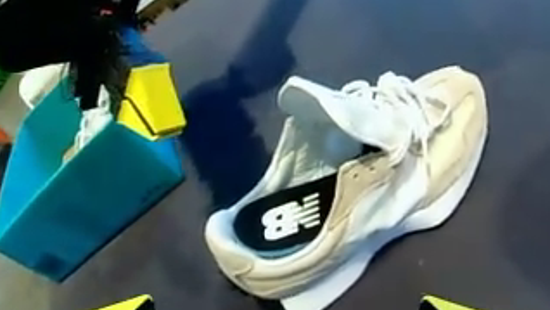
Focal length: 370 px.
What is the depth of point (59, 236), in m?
0.45
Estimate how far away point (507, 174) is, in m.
0.29
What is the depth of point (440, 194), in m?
0.28
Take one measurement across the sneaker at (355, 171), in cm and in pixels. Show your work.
Physical size ~ 21.5 cm
Opposite edges: (282, 305), (407, 78)
Size in pixels = sqrt((407 - 282)**2 + (305 - 78)**2) = 259 px
